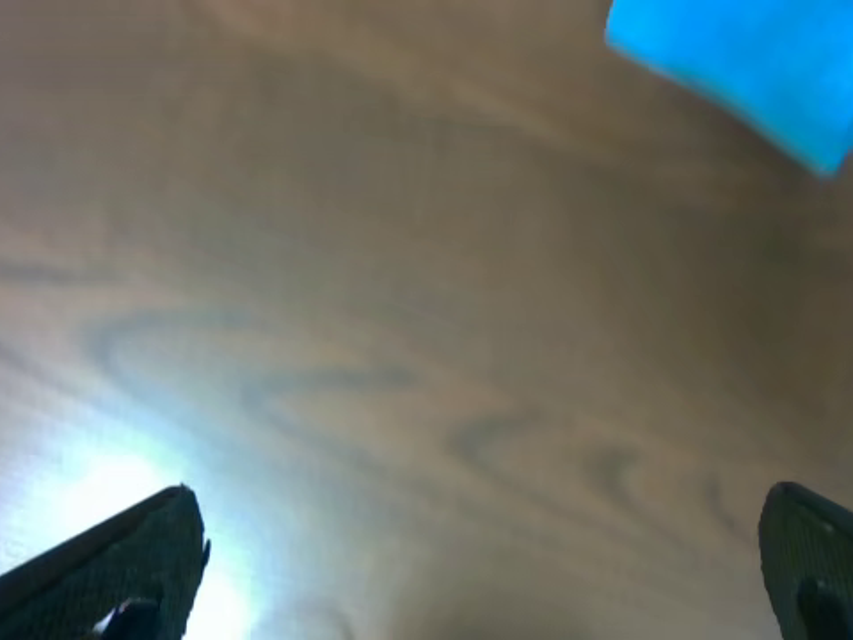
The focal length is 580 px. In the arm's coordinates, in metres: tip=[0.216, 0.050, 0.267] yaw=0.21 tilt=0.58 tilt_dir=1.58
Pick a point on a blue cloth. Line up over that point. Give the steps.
Blue cloth: pixel (804, 63)
Where the gripper would land: (420, 431)
Error right in the image ≈ 0.244 m
Error up in the image ≈ 0.238 m
Image right, in the arm's axes = (cos(yaw), sin(yaw)) = (cos(0.21), sin(0.21)) = (0.978, 0.208)
Image up, in the arm's axes = (-sin(yaw), cos(yaw)) = (-0.208, 0.978)
Move = error right * image right + error up * image up = 0.244 * (0.978, 0.208) + 0.238 * (-0.208, 0.978) = (0.189, 0.284) m
Goal = tip + move = (0.216, 0.050) + (0.189, 0.284) = (0.405, 0.334) m
Distance to move = sqrt(0.189^2 + 0.284^2) = 0.341 m
Lined up already (within 0.02 m)? 0.341 >= 0.02, so no
